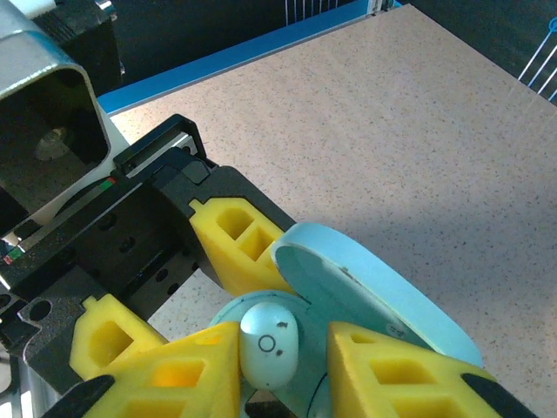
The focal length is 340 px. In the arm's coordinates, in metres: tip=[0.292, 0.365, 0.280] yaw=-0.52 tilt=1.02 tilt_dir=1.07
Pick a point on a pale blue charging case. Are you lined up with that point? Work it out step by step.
Pale blue charging case: pixel (341, 282)
Spot straight below the gripper: (284, 339)
Offset right in the picture ~ 0.014 m
Offset up in the picture ~ 0.009 m
Picture right, in the arm's axes = (cos(yaw), sin(yaw)) = (cos(-0.52), sin(-0.52)) = (0.868, -0.497)
Picture up, in the arm's axes = (-sin(yaw), cos(yaw)) = (0.497, 0.868)
Move = offset right * picture right + offset up * picture up = 0.014 * (0.868, -0.497) + 0.009 * (0.497, 0.868) = (0.017, 0.001) m
New position = tip + move = (0.292, 0.365) + (0.017, 0.001) = (0.309, 0.366) m
Distance to move = sqrt(0.017**2 + 0.001**2) = 0.017 m
Lined up (within 0.02 m)? 0.017 < 0.02, so yes
